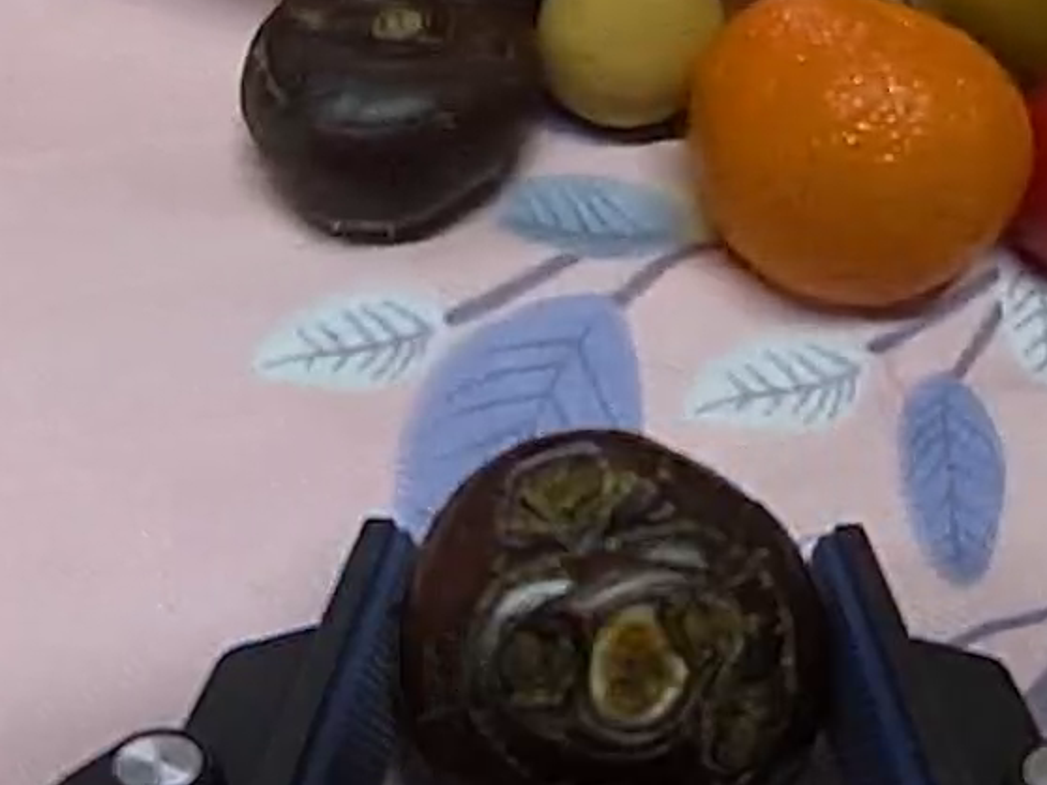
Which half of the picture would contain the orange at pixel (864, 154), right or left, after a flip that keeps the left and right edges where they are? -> right
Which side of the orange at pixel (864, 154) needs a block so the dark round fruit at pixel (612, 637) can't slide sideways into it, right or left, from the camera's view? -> left
